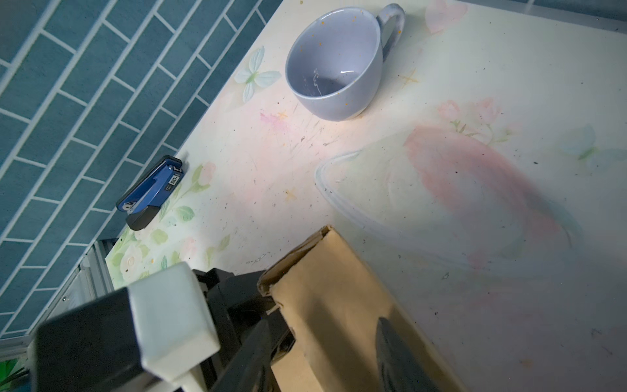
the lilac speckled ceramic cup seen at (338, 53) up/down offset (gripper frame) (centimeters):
12.3 up
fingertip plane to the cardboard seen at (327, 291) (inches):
0.6
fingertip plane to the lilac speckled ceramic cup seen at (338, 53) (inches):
11.0
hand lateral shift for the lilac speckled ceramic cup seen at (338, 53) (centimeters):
2.6 to the right
